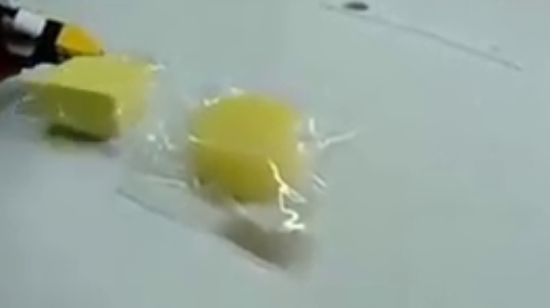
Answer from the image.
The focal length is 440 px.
<question>As seen in the frame, should the round yellow block @ (x=248, y=157) be carried up or down to reach the square yellow silicone block @ (x=90, y=98)?</question>
<answer>Up</answer>
<question>Would a person carrying the round yellow block @ (x=248, y=157) over to the square yellow silicone block @ (x=90, y=98) have to move it toward the right or the left side of the photo?</question>
<answer>Left</answer>
<question>Is the round yellow block @ (x=248, y=157) narrow enough for the fingers, given they open to 0.16 meters?</question>
<answer>Yes</answer>
